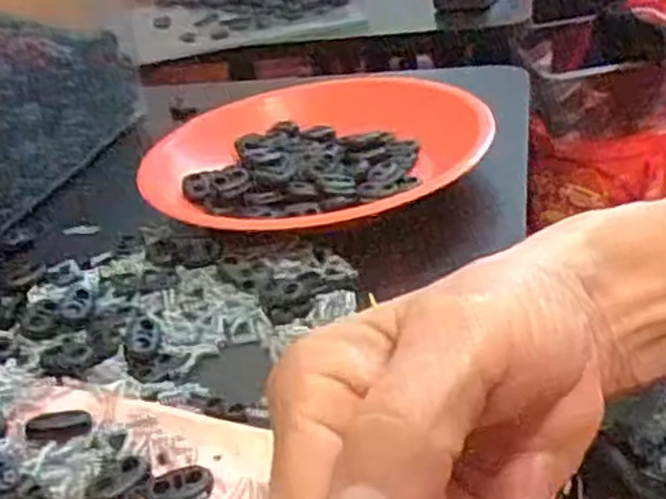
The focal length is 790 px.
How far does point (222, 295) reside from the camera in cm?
36.0

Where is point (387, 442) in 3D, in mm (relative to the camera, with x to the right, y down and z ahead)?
(11, 38, 155)

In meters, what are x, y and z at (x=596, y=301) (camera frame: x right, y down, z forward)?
(0.074, 0.015, 0.220)

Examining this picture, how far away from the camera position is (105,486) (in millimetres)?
268

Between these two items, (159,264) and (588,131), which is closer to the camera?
(159,264)

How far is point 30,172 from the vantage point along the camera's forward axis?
476 millimetres

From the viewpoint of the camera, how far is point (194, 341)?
1.108 ft

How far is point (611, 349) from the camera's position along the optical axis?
221 mm

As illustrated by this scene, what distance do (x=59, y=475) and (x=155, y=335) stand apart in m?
0.081

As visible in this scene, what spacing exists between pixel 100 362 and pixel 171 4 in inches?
26.11

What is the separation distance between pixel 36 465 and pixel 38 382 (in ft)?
0.158

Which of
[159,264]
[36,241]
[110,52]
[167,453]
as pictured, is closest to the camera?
[167,453]

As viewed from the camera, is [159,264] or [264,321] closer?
[264,321]

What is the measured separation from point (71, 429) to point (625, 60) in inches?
48.48

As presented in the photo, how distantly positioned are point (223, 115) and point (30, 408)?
0.254 m

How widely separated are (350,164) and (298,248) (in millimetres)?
73

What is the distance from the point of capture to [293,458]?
175mm

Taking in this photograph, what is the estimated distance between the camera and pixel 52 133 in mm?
490

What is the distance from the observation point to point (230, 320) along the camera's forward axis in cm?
34.7

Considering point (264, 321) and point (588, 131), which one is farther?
point (588, 131)

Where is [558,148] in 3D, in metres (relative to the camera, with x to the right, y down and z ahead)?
(0.398, -0.178, 1.370)

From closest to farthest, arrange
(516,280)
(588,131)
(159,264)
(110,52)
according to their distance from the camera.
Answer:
(516,280) → (159,264) → (110,52) → (588,131)

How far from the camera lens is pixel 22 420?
0.966 ft
